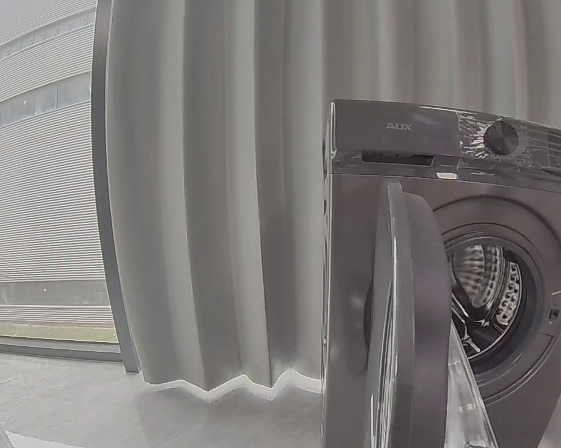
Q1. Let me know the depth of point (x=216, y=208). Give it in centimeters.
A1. 96.5 centimeters

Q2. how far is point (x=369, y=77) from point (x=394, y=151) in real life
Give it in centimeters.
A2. 53.4 centimeters

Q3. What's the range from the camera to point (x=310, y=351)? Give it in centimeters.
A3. 98.2 centimeters

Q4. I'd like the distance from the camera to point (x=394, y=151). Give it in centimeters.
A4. 49.4 centimeters

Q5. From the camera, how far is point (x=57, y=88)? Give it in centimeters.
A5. 117.8 centimeters

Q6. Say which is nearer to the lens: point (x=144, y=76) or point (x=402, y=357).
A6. point (x=402, y=357)

